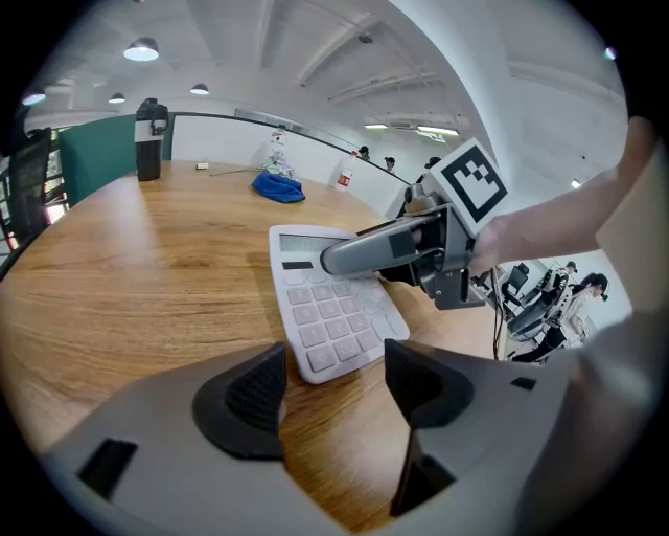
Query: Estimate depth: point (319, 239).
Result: 17.8 cm
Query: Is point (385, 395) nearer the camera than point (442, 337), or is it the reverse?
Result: Point (385, 395)
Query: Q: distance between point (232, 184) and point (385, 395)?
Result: 51.9 cm
